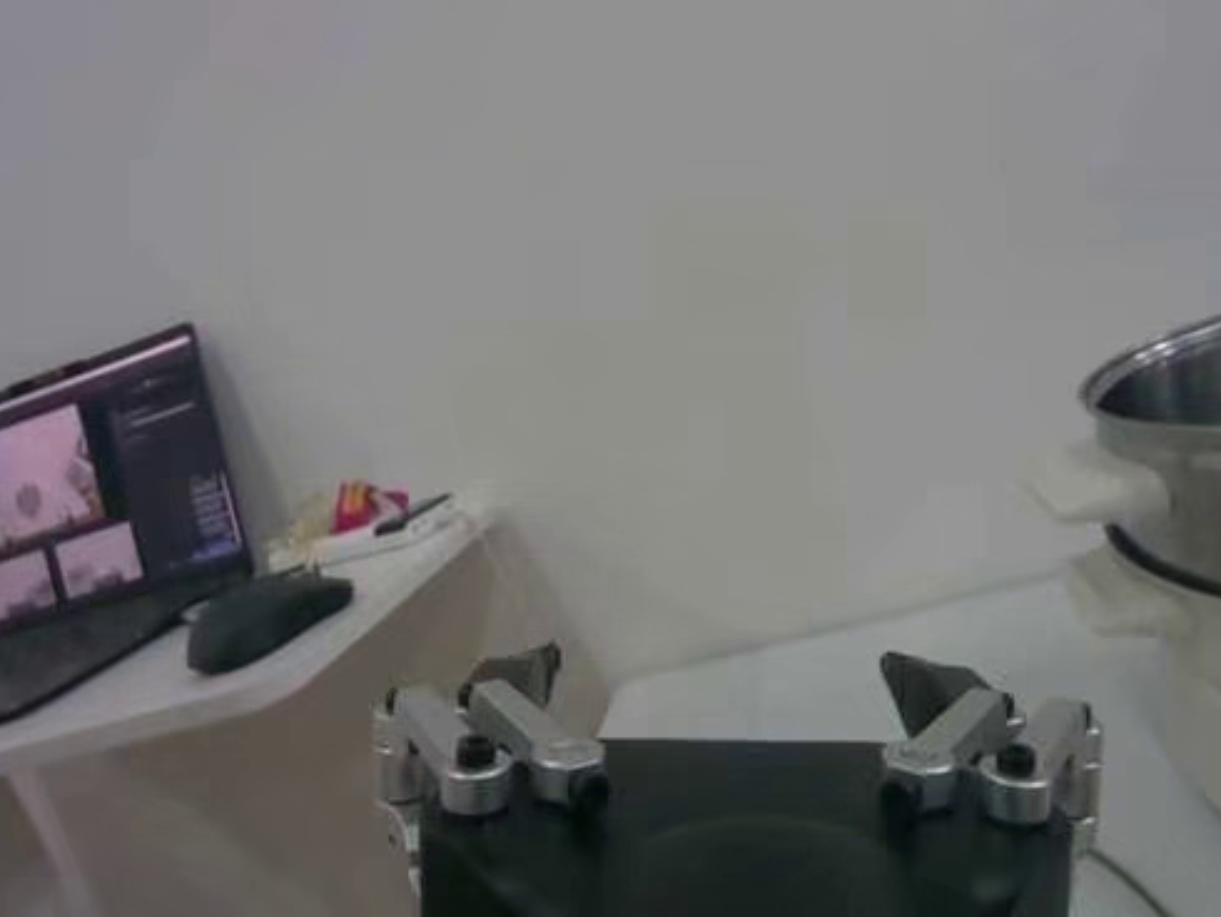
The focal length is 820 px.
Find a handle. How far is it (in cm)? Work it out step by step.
Position in the image: (1090, 484)
Edges: (1027, 482), (1162, 482)
Size in the image = 1162 - 1027 = 135 px
True size ~ 6.0 cm
Depth = focal length * true size / size in the image = 820 * 6.0 / 135 = 36.4 cm
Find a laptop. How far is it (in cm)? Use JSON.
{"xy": [76, 467], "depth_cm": 80.8}
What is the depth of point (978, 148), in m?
0.658
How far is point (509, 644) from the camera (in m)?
0.818
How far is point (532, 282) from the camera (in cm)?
73.4
